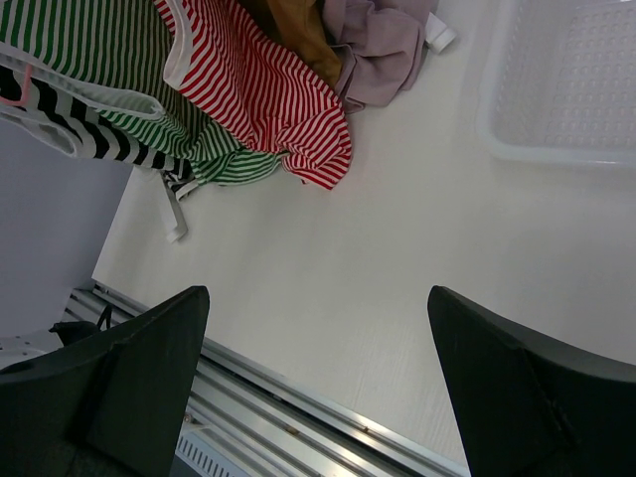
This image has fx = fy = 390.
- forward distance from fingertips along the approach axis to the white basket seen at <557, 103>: 29.3 cm
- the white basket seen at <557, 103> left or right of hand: right
